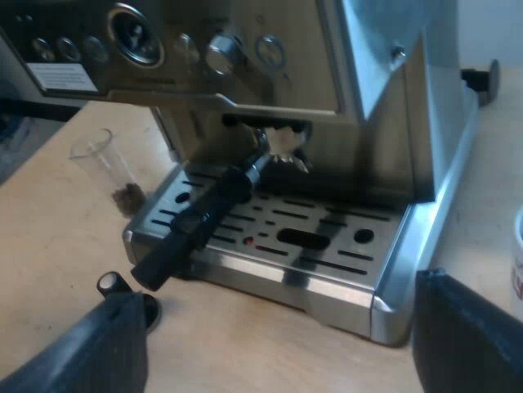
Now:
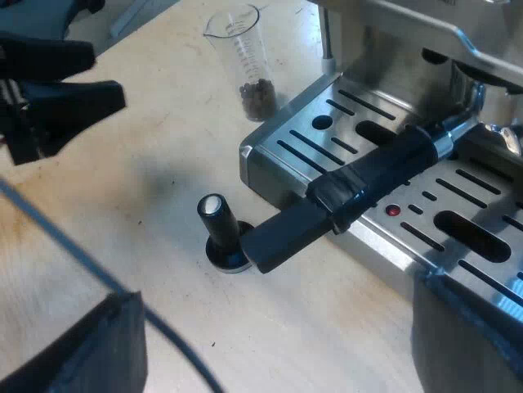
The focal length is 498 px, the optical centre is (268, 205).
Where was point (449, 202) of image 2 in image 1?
[284, 222]
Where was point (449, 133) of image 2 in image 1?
[254, 165]
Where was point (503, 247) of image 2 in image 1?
[325, 239]
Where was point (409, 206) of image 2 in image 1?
[258, 234]
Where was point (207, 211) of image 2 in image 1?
[105, 286]
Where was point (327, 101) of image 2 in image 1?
[182, 182]
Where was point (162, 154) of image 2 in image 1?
[56, 268]
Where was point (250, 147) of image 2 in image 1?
[131, 232]
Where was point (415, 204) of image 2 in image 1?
[262, 231]
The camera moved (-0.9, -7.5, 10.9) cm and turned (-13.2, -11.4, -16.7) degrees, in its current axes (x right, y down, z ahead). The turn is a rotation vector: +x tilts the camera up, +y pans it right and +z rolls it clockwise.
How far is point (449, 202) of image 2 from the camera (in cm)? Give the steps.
Match in image 1: (284, 222)
Lens distortion: small
Corrected for the turn = (284, 222) rotated by (13.2, 11.4, 16.7) degrees = (397, 125)
Disparity in y = 125 - 202 = -77 px
Pixels from centre = 125 - 205 = -80 px
Depth = (focal length * move down - pixels from centre * move ahead) / disparity = (498 * (-7.5) - (-80) * 10.9) / (-77) = (-3735 - (-872)) / (-77) = -2863 / (-77) = 37.2 cm
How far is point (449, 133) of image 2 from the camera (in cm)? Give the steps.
Match in image 1: (254, 165)
Lens distortion: small
Corrected for the turn = (254, 165) rotated by (13.2, 11.4, 16.7) degrees = (385, 57)
Disparity in y = 57 - 133 = -76 px
Pixels from centre = 57 - 205 = -148 px
Depth = (focal length * move down - pixels from centre * move ahead) / disparity = (498 * (-7.5) - (-148) * 10.9) / (-76) = (-3735 - (-1613.2)) / (-76) = -2121.8 / (-76) = 27.9 cm
